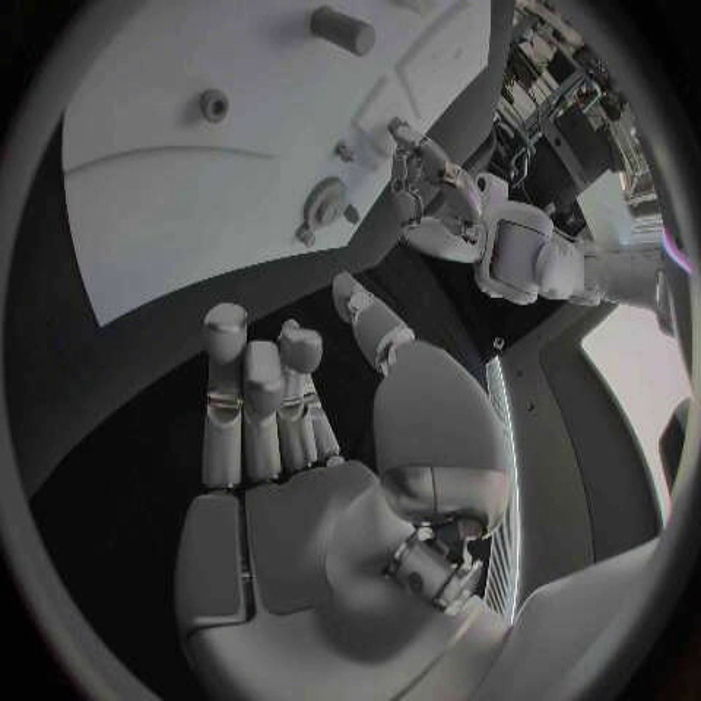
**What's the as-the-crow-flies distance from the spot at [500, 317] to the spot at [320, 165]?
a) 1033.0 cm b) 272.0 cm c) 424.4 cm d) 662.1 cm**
b)

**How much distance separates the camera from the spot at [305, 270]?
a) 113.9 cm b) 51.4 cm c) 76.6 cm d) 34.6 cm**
d)

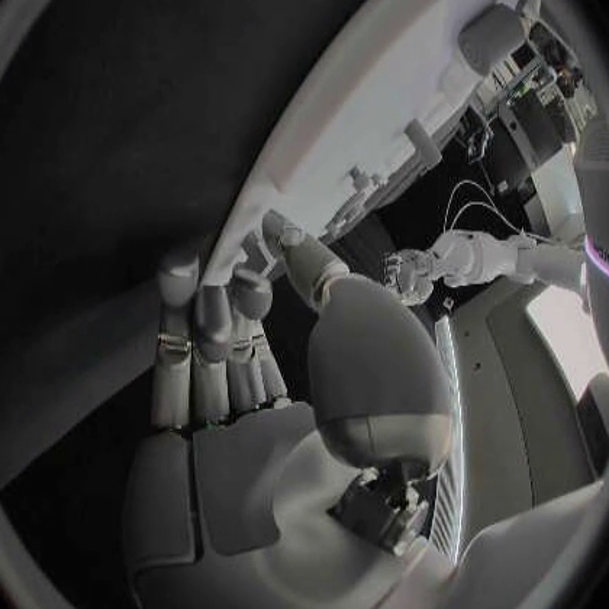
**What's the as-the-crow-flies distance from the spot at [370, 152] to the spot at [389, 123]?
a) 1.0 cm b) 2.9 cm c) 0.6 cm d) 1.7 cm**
b)

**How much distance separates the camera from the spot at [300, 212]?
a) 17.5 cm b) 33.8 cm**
a)

